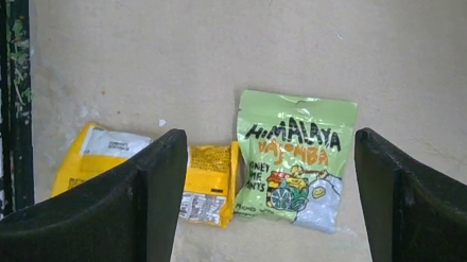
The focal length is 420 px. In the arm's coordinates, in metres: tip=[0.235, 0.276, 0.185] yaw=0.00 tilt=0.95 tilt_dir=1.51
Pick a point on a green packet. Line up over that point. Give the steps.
Green packet: pixel (293, 139)
Spot straight below the gripper: (255, 125)
Error right in the picture ≈ 0.028 m
Error up in the picture ≈ -0.011 m
Picture right, in the arm's axes = (cos(yaw), sin(yaw)) = (cos(0.00), sin(0.00)) = (1.000, 0.000)
Picture up, in the arm's axes = (-sin(yaw), cos(yaw)) = (0.000, 1.000)
Move = error right × picture right + error up × picture up = 0.028 × (1.000, 0.000) + (-0.011) × (0.000, 1.000) = (0.028, -0.011) m
Goal = tip + move = (0.235, 0.276) + (0.028, -0.011) = (0.263, 0.265) m
Distance to move = √(0.028² + (-0.011)²) = 0.030 m
Lined up already (within 0.02 m)? 0.030 ≥ 0.02, so no
